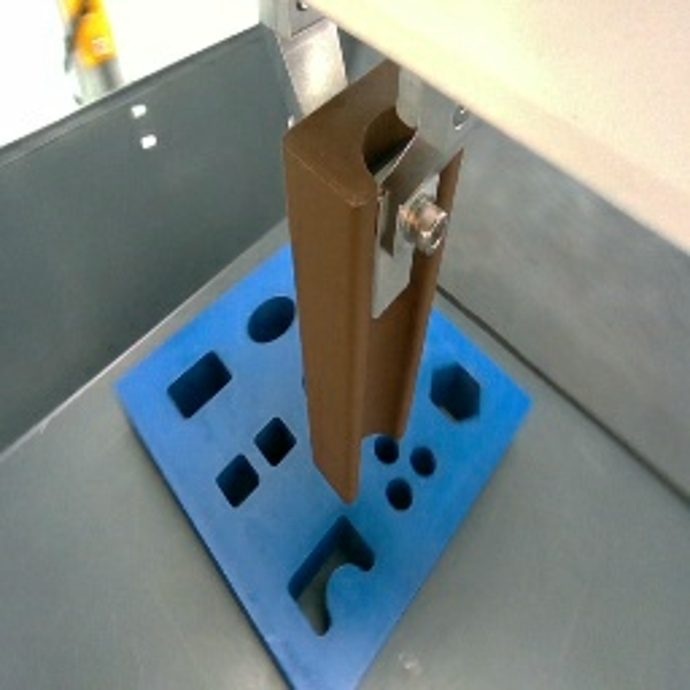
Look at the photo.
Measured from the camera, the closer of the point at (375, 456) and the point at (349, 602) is the point at (349, 602).
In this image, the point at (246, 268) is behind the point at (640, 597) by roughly 14 cm.
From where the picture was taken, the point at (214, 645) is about 28 cm away.
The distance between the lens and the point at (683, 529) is 34 cm.
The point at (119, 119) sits 33 cm from the camera.
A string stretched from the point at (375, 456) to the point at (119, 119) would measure 28 cm.
